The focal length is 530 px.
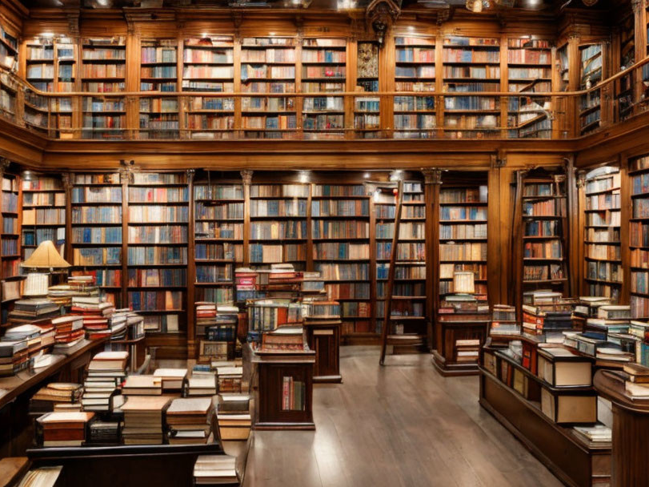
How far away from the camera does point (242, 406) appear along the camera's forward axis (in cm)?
280

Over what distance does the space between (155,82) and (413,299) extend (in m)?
4.82

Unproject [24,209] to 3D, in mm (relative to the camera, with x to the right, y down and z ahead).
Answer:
(-4037, -458, 7190)

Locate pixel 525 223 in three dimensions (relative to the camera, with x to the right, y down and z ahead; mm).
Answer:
(2684, -262, 7103)

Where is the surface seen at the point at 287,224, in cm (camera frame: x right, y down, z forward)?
(-51, -26, 733)

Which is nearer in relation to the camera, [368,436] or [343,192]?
[368,436]

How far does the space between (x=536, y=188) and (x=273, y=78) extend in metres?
4.02

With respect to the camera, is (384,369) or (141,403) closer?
(141,403)

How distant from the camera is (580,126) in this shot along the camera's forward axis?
286 inches

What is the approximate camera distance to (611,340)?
3578mm

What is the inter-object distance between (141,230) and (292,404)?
159 inches

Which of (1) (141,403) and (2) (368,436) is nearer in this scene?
(1) (141,403)

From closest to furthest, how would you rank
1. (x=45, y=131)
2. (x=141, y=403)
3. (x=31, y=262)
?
(x=141, y=403), (x=31, y=262), (x=45, y=131)

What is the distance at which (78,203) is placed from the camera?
23.4 ft

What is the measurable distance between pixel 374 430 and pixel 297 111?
4652mm

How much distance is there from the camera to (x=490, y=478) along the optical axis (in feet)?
10.4

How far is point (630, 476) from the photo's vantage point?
7.42ft

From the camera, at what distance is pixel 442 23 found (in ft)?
25.3

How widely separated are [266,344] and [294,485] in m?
1.27

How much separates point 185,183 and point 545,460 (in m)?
5.50

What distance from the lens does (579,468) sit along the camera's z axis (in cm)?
296

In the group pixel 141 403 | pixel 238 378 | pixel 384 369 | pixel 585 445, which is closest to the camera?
pixel 141 403

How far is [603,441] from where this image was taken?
2.89 meters
